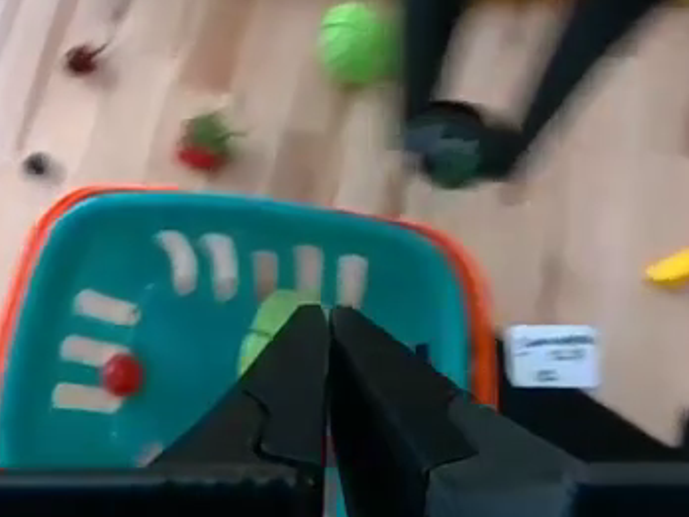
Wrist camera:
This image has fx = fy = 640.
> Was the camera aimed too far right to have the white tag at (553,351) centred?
no
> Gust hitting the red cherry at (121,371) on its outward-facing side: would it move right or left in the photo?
right
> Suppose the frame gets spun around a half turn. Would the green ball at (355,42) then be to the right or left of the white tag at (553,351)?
right
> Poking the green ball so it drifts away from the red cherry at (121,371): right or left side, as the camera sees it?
left
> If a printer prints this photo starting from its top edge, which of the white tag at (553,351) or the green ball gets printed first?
the green ball
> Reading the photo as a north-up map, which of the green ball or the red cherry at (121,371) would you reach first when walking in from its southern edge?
the red cherry
